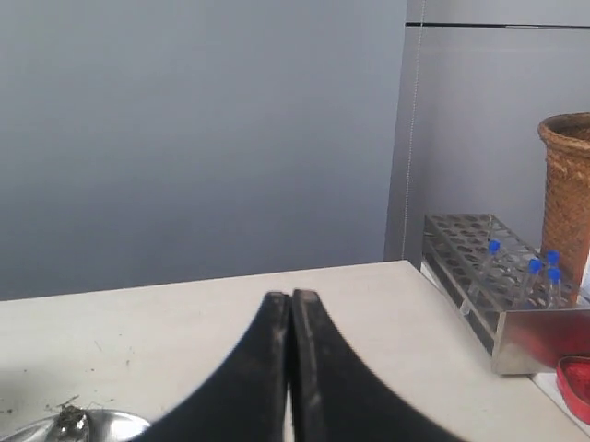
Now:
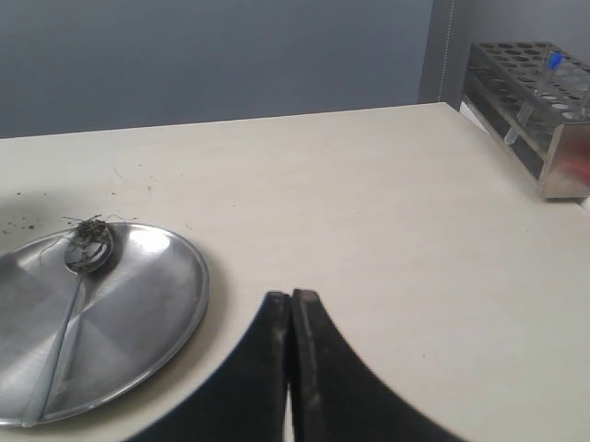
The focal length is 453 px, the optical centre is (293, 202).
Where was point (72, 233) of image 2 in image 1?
[50, 423]
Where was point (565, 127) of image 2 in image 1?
[508, 315]
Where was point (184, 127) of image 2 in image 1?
[165, 288]
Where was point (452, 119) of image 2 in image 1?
[414, 280]
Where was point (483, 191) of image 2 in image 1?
[444, 364]
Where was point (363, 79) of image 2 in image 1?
[333, 226]
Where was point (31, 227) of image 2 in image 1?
[10, 412]
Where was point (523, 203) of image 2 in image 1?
[480, 378]
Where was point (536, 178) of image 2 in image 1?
[490, 354]
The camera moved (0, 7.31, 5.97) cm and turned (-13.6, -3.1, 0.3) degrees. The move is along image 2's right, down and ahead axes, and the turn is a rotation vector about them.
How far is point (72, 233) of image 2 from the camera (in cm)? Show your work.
Match in image 1: (50, 423)
Lens distortion: small
With the camera's turn undone = (50, 423) rotated by (13.6, 3.1, -0.3) degrees = (99, 299)
Shift in y = 299 - 233 = 66 px
Pixels from centre = 299 - 202 = 97 px
Depth = (focal length * move down - pixels from centre * move ahead) / shift = (453 * 7.31 - 97 * 5.97) / 66 = (3311.43 - 579.09) / 66 = 2732.34 / 66 = 41.4 cm
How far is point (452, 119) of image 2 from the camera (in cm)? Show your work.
Match in image 1: (414, 280)
Lens distortion: small
With the camera's turn undone = (414, 280) rotated by (13.6, 3.1, -0.3) degrees = (439, 171)
Shift in y = 171 - 119 = 52 px
Pixels from centre = 171 - 202 = -31 px
Depth = (focal length * move down - pixels from centre * move ahead) / shift = (453 * 7.31 - (-31) * 5.97) / 52 = (3311.43 - (-185.07)) / 52 = 3496.5 / 52 = 67.2 cm
